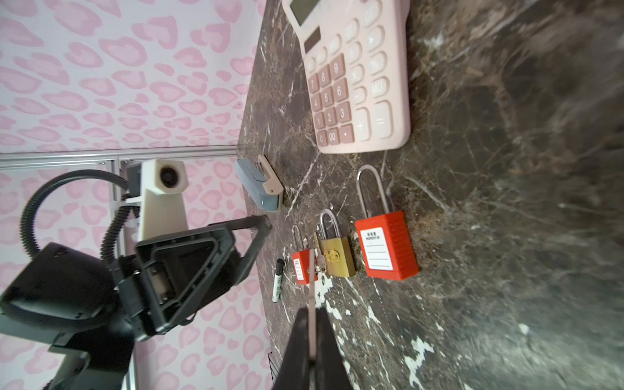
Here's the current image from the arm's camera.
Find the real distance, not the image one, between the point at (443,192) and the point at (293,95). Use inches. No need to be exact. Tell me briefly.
Looks like 10 inches.
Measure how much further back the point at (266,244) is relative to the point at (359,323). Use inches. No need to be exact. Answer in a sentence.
It's 14 inches deeper.
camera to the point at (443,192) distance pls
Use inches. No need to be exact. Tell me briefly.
Looks like 5 inches.
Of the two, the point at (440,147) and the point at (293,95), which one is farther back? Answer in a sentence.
It's the point at (293,95).
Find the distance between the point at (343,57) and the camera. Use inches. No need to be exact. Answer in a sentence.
It's about 7 inches away.
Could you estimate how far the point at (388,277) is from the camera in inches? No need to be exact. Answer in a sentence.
It's about 7 inches away.
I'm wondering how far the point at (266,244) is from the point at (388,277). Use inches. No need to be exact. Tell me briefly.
Somewhere around 18 inches.
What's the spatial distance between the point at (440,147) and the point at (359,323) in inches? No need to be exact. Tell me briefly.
Around 8 inches, point to point.
